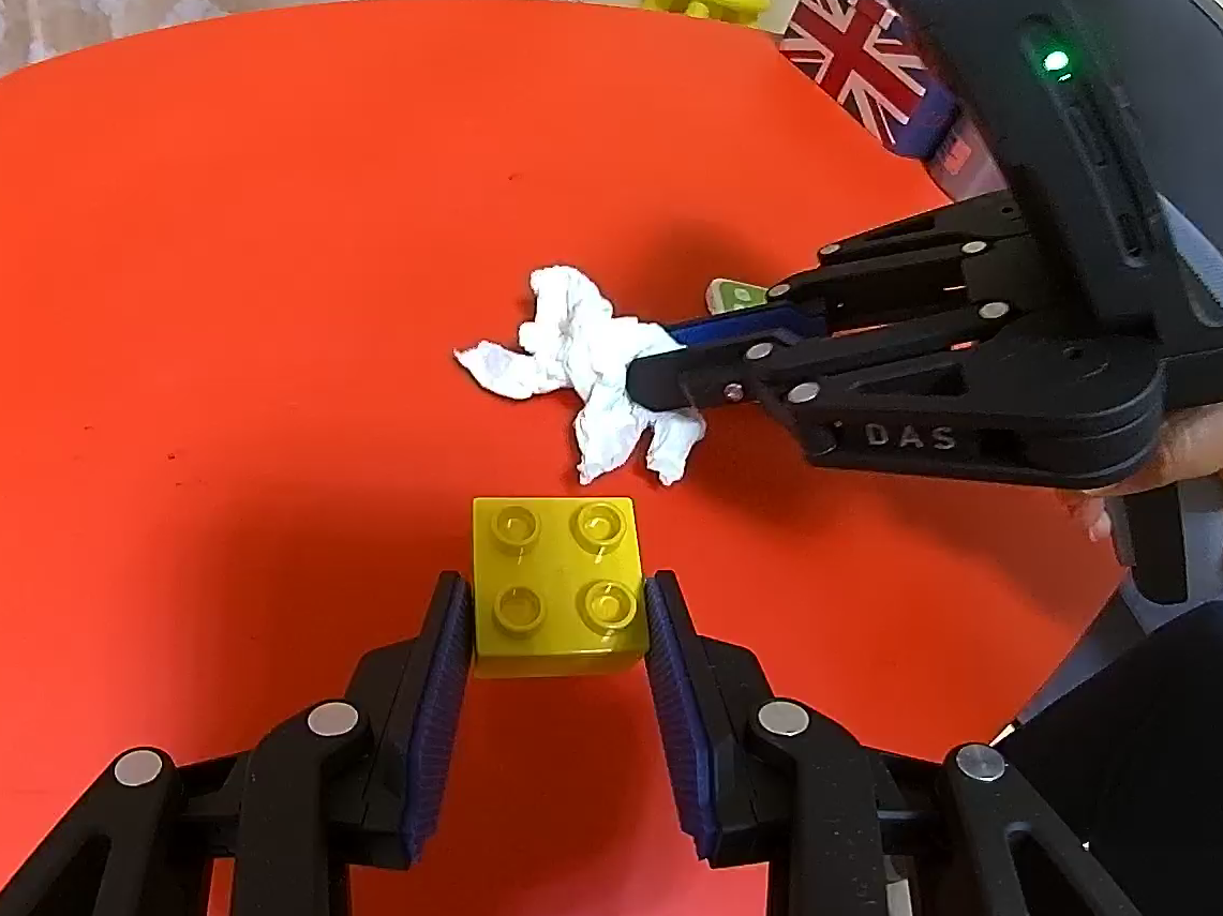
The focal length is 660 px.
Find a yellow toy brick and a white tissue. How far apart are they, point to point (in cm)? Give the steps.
Yellow toy brick: at (553, 566), depth ≈ 11.9 cm
White tissue: at (578, 343), depth ≈ 20.7 cm
Offset across the image ≈ 5.3 cm
Depth offset = 20.7 − 11.9 = 8.8 cm
Total distance = √(offset across the image² + depth offset²) = √(5.3² + 8.8²) = 10.3 cm
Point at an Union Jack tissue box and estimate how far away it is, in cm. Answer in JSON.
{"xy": [846, 39], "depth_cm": 42.0}
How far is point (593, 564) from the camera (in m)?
0.120
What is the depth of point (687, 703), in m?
0.083
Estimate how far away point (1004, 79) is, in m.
0.079
